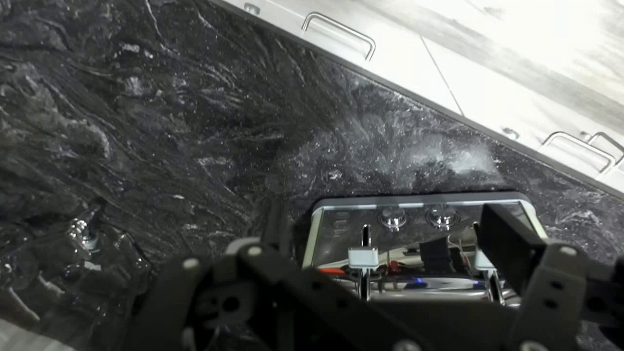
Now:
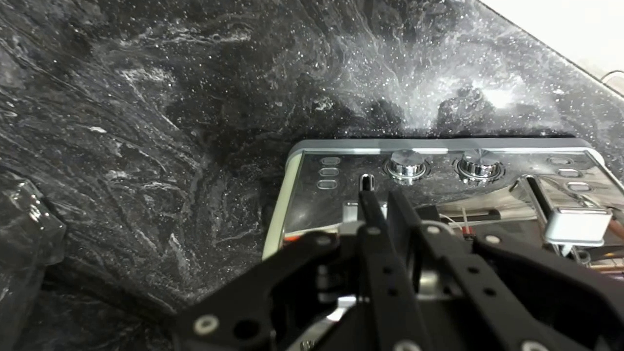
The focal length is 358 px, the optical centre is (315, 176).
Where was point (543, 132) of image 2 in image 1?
[492, 188]
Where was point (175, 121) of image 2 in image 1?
[233, 189]
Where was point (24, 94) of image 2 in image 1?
[130, 175]
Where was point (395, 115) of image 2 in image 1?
[386, 180]
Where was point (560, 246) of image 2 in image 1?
[486, 271]
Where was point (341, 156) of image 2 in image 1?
[349, 211]
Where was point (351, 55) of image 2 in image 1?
[351, 144]
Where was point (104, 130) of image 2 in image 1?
[183, 197]
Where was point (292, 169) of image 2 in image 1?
[316, 221]
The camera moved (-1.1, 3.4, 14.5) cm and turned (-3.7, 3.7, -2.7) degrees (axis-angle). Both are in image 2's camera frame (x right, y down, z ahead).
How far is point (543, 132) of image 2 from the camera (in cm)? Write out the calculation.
In image 1: (492, 188)
Lens distortion: small
Without the rotation = (492, 188) rotated by (3.7, -3.7, 2.7) degrees = (464, 172)
Shift in x = 464 - 543 = -79 px
Pixels from centre = 464 - 315 = 149 px
Depth = (focal length * move right - pixels from centre * move ahead) / shift = (358 * (-1.1) - 149 * 14.5) / (-79) = (-393.8 - 2160.5) / (-79) = -2554.3 / (-79) = 32.3 cm
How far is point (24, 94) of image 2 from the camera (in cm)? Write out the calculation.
In image 1: (130, 175)
Lens distortion: small
Without the rotation = (130, 175) rotated by (3.7, -3.7, 2.7) degrees = (100, 142)
Shift in x = 100 - 24 = 76 px
Pixels from centre = 100 - 315 = -215 px
Depth = (focal length * move right - pixels from centre * move ahead) / shift = (358 * (-1.1) - (-215) * 14.5) / 76 = (-393.8 - (-3117.5)) / 76 = 2723.7 / 76 = 35.8 cm
